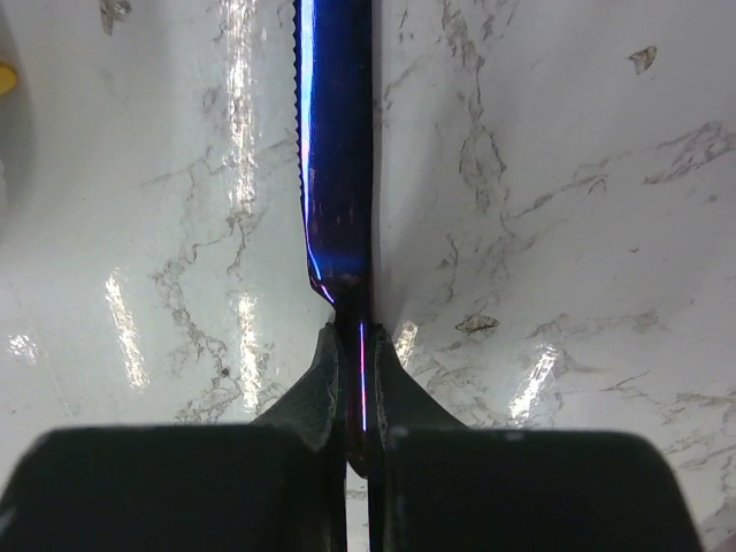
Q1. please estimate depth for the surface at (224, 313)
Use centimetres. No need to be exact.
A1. 15 centimetres

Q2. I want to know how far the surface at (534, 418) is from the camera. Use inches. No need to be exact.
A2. 7 inches

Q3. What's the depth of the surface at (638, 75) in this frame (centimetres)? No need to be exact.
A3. 10 centimetres

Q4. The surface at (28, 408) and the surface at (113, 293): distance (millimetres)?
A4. 98 millimetres

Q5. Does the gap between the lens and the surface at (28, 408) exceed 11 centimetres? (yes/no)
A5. yes

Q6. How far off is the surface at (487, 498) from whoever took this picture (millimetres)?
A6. 31 millimetres

